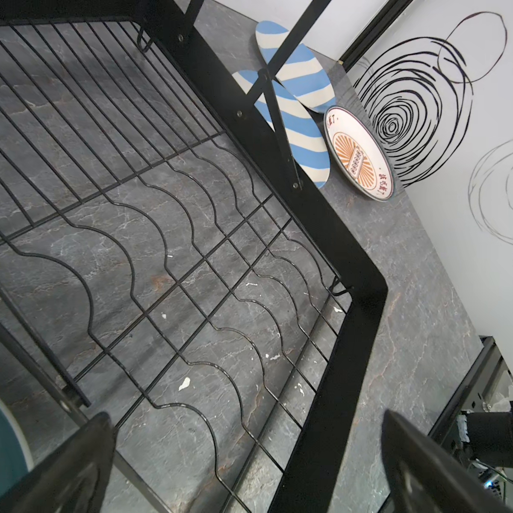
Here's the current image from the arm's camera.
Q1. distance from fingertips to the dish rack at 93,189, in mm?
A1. 219 millimeters

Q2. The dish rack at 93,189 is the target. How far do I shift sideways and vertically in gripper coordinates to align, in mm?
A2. left by 129 millimeters / up by 28 millimeters

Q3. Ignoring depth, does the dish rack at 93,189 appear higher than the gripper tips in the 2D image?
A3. yes

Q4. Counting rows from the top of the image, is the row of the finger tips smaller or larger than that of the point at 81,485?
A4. smaller

